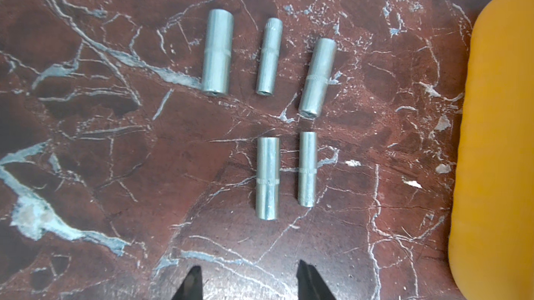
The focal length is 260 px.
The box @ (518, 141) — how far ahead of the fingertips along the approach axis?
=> 6.5cm ahead.
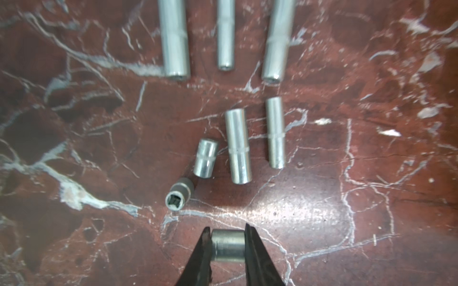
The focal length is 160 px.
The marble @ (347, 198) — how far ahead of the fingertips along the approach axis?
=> 2.9cm ahead.
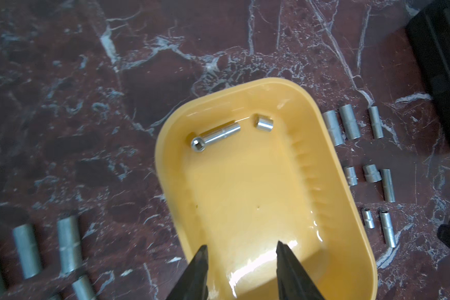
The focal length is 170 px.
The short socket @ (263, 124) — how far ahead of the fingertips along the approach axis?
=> 14.9cm ahead.
